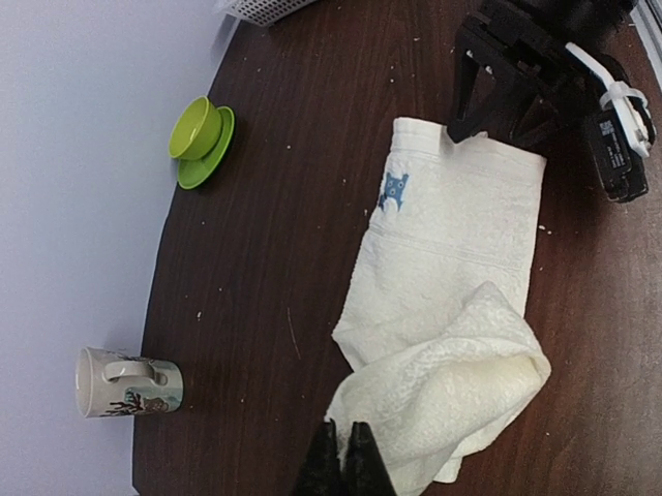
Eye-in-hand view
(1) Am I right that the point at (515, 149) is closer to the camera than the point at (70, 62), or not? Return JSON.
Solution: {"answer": true}
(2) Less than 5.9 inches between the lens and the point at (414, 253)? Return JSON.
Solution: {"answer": false}
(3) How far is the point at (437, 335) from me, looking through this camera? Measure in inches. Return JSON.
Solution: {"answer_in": 9.8}
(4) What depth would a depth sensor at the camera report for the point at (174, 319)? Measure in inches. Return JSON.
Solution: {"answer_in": 18.9}
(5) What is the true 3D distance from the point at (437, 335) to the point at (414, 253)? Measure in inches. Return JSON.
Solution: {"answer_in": 2.7}
